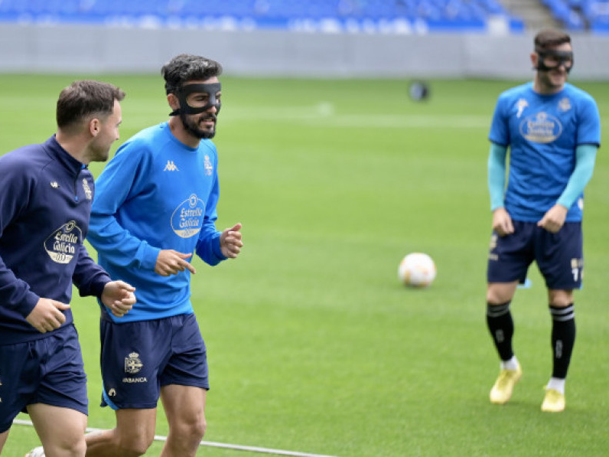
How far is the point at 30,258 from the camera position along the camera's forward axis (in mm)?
9035

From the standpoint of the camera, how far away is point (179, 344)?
10.5 m

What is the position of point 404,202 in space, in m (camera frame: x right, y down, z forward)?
(1.54, -0.40, 31.71)

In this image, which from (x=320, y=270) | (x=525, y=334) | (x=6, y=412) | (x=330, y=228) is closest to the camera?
(x=6, y=412)

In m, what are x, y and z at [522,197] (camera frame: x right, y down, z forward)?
(1.55, -0.22, 14.65)

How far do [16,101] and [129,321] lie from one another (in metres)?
46.8

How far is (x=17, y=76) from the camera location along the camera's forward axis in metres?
74.3

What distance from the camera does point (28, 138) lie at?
42479mm

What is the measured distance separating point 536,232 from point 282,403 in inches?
85.6

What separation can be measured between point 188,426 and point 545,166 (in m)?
4.94

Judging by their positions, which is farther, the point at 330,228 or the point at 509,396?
the point at 330,228

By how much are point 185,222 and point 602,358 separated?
725cm

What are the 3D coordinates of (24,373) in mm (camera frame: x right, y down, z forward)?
(-1243, 644, 9105)

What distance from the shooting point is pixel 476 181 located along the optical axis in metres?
35.4

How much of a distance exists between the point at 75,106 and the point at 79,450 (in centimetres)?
154

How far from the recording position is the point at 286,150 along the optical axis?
4162cm

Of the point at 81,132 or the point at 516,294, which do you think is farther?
the point at 516,294

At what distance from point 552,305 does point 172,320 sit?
15.9ft

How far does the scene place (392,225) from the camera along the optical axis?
1113 inches

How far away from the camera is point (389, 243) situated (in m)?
26.1

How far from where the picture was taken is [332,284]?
21.9m

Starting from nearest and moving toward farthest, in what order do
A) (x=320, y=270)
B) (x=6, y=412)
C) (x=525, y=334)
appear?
(x=6, y=412) → (x=525, y=334) → (x=320, y=270)

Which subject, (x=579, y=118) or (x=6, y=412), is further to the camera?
(x=579, y=118)
